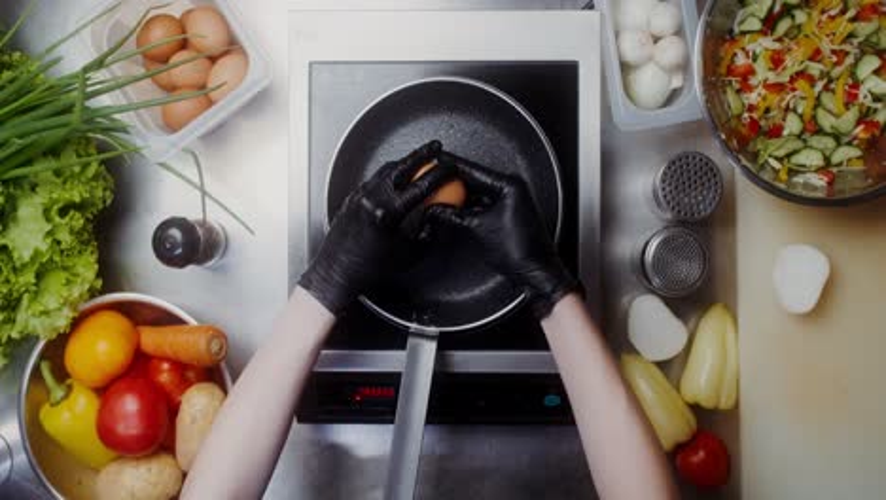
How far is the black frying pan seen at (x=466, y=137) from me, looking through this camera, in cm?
113.0
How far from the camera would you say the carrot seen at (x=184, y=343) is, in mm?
1072
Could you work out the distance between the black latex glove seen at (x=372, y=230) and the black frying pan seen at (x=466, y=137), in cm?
17.5
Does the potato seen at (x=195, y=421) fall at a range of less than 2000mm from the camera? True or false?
true
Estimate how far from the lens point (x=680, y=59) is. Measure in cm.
110.4
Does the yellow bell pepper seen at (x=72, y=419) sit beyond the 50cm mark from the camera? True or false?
true
